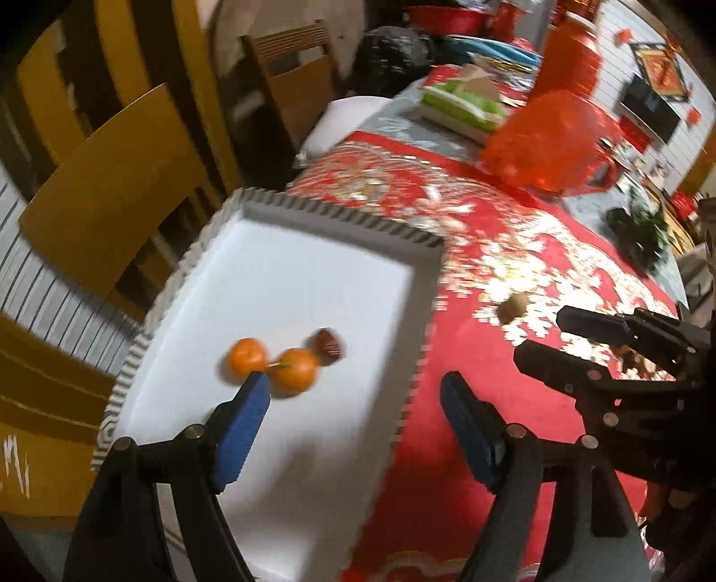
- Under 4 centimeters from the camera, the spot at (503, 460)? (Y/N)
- N
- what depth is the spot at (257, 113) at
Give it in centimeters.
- 63 centimeters
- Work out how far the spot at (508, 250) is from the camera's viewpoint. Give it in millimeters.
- 280 millimeters
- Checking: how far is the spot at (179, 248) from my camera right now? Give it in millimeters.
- 670 millimeters
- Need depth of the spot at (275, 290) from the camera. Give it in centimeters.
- 25 centimeters
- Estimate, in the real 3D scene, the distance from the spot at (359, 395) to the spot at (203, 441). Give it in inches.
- 6 inches
